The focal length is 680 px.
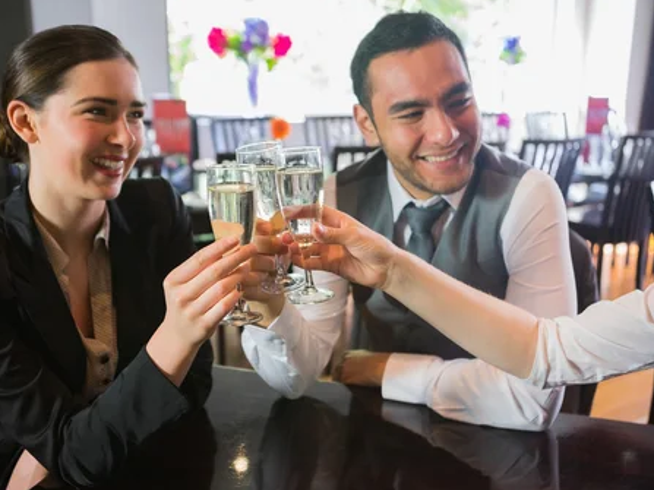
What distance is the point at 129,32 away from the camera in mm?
4824

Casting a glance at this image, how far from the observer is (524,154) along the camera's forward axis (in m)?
3.45

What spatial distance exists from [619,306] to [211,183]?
2.12 ft

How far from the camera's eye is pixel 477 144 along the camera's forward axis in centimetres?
127

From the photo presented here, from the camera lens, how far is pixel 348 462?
95cm

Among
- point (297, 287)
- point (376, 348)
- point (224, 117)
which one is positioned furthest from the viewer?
point (224, 117)

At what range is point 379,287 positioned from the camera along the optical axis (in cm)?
113

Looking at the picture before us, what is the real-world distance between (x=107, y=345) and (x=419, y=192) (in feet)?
2.11

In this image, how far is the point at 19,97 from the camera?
117 cm

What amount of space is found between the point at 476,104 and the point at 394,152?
0.18 meters

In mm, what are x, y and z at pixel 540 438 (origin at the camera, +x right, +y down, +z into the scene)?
(322, 292, 1004)

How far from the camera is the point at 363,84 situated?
4.21 feet

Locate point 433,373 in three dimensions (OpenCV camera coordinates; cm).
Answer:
(19, 23, 118)

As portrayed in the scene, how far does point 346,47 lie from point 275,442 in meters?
4.80

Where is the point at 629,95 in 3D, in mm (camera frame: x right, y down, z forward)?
(2791, -1377, 6140)

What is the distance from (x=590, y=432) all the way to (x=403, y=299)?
356 millimetres

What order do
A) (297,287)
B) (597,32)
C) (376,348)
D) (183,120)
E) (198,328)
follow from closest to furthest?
(198,328) → (297,287) → (376,348) → (183,120) → (597,32)

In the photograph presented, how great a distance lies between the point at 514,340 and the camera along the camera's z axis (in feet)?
3.55

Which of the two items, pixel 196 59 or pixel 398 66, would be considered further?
pixel 196 59

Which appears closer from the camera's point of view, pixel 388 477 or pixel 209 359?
pixel 388 477

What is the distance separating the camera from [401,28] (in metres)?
1.22

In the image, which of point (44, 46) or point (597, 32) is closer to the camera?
point (44, 46)

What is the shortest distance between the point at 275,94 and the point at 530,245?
4443mm
